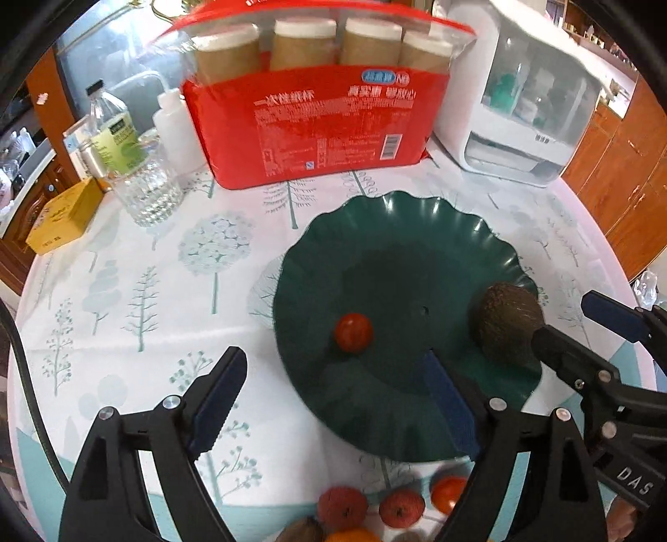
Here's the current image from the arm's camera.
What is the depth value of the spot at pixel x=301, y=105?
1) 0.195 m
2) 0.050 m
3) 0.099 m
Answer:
1) 0.195 m
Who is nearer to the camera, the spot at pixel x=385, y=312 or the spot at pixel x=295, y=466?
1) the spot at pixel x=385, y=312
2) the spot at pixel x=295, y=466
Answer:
2) the spot at pixel x=295, y=466
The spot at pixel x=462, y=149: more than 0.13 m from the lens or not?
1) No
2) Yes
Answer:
2) Yes
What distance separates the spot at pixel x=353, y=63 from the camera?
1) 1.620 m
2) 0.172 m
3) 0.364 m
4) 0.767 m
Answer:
2) 0.172 m
